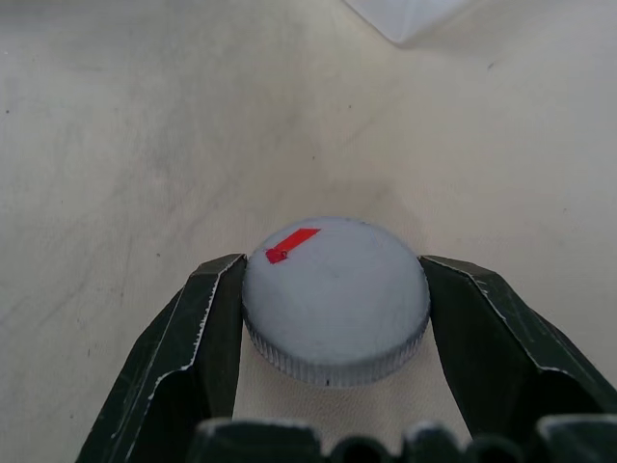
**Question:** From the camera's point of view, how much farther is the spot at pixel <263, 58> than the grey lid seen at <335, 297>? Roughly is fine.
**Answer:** 7 cm

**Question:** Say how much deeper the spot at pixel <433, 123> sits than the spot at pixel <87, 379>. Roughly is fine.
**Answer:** 4 cm

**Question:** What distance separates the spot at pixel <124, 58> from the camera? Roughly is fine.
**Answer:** 15 cm

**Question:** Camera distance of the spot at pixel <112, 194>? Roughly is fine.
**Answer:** 13 cm

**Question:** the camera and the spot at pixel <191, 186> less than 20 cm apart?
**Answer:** Yes

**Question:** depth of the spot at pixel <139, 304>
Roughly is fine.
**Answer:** 12 cm

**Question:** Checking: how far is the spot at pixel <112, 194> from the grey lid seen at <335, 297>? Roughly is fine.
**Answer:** 9 cm

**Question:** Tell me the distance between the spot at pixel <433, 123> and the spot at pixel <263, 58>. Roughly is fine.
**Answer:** 7 cm

